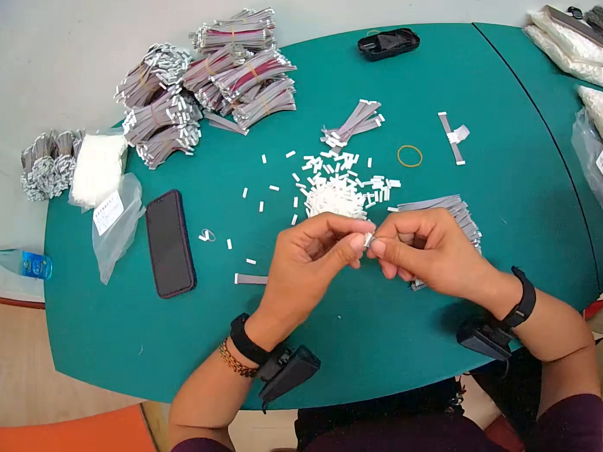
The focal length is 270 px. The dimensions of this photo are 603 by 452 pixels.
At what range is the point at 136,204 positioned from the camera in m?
0.328

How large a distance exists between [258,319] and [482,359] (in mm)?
276

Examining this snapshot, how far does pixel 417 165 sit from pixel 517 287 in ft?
0.670

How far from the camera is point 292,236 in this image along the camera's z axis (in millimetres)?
237

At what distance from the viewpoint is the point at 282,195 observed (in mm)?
354

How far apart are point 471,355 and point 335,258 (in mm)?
218

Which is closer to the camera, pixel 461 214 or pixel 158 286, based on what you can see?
pixel 461 214

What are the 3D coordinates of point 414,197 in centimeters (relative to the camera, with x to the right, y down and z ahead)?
(14.4, -3.6, 31.7)

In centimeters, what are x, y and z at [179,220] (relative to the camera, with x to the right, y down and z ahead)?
(-18.7, -0.7, 37.6)

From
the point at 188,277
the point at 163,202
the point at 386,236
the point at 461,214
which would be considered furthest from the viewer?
the point at 163,202

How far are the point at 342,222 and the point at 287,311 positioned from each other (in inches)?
3.62

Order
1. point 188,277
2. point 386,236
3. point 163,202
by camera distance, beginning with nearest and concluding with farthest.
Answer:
1. point 386,236
2. point 188,277
3. point 163,202

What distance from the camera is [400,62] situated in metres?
0.360

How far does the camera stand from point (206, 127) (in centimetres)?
41.9

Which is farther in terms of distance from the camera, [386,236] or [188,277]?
[188,277]

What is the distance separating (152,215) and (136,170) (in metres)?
0.130

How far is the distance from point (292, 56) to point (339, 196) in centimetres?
30.3

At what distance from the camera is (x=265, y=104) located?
0.366m

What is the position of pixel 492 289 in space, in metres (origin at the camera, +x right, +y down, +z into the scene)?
(0.167, 0.058, 0.186)

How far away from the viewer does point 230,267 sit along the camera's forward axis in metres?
0.348

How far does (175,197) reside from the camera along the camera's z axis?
0.387 meters

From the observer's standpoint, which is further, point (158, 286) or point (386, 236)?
point (158, 286)

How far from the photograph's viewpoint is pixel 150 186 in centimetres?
41.4
